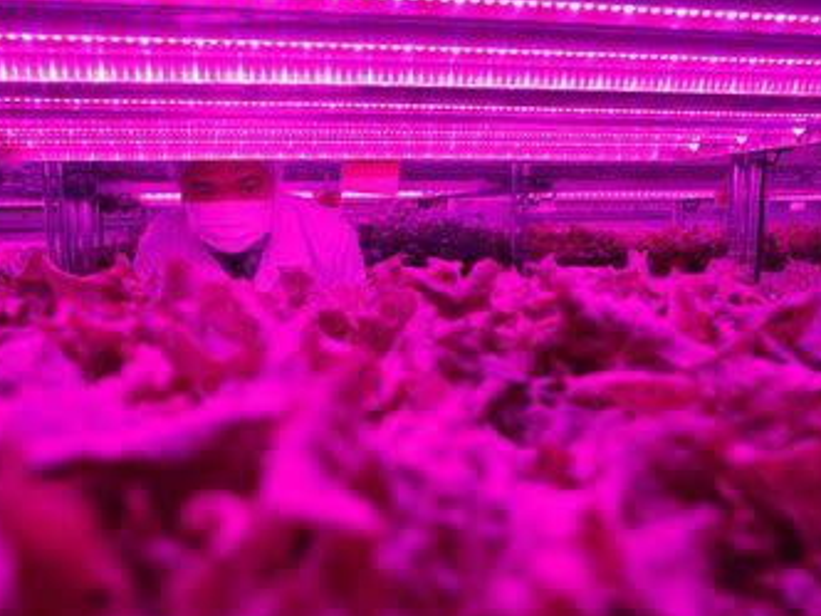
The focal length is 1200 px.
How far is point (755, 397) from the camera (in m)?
1.238
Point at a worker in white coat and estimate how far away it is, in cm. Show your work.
Position in the image: (250, 228)
Endpoints: (157, 218), (359, 246)
Apparent span = √((359 − 157)² + (246 − 218)²) = 204 px
Real span ≈ 47.9 cm
Distance from the camera = focal length × real span / apparent span = 1200 × 47.9 / 204 = 281.8 cm
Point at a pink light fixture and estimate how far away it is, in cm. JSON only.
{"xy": [347, 110], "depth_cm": 245.3}
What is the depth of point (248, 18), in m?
1.845
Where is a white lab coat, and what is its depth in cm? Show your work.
Position in the image: (283, 248)
Endpoints: (139, 246), (359, 246)
Apparent span = 359 − 139 = 220 px
Real span ≈ 52.9 cm
Distance from the camera = focal length × real span / apparent span = 1200 × 52.9 / 220 = 288.5 cm
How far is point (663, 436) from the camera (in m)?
1.169
